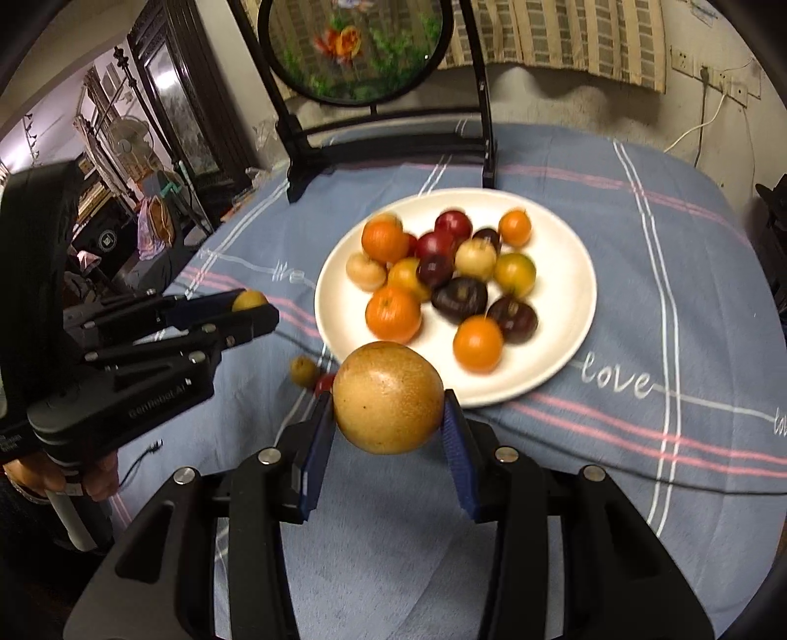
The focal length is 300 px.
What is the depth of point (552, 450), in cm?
17.6
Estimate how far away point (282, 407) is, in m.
0.257
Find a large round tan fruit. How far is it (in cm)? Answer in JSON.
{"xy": [389, 394], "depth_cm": 10.2}
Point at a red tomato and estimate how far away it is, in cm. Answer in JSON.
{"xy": [452, 221], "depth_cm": 28.6}
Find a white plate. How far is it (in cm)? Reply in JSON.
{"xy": [561, 299], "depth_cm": 23.1}
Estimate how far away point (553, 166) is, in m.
0.357
